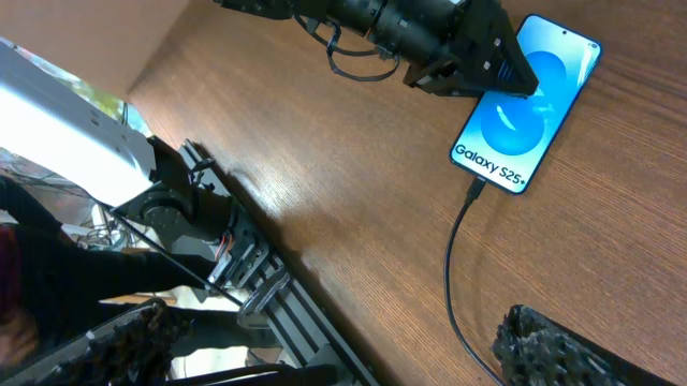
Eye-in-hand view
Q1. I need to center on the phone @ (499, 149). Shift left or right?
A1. Right, judging by the image.

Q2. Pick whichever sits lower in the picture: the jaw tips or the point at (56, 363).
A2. In the picture, the point at (56, 363) appears lower than the jaw tips.

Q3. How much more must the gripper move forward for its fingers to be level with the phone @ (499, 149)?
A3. 234 millimeters from the fingertips.

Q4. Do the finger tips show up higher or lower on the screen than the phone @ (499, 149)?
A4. The finger tips are lower in the image.

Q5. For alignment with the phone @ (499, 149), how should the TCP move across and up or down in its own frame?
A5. The gripper should go 143 millimeters right and 25 millimeters down.

